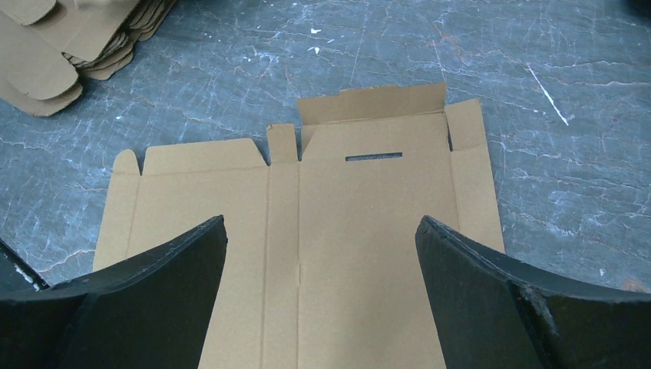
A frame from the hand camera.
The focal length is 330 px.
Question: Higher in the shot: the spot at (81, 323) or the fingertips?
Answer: the fingertips

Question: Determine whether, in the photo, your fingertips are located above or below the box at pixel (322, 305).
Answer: above

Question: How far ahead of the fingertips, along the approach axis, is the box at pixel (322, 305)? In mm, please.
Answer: 11

